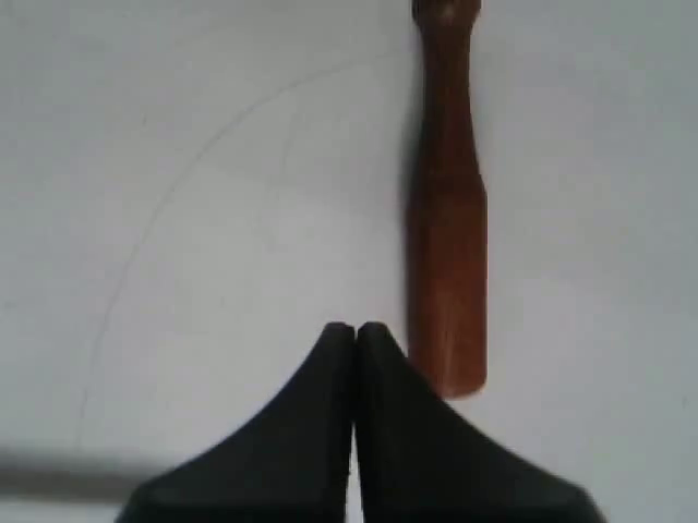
<question>How far must I translate sideways so my jaws align with the pestle @ x=447, y=196?
(A) right: 0.03 m
(B) left: 0.03 m</question>
<answer>A</answer>
<question>The pestle @ x=447, y=196: still ahead of the fingertips after they advance 0.06 m in the direction they face?
(A) Yes
(B) No</question>
<answer>A</answer>
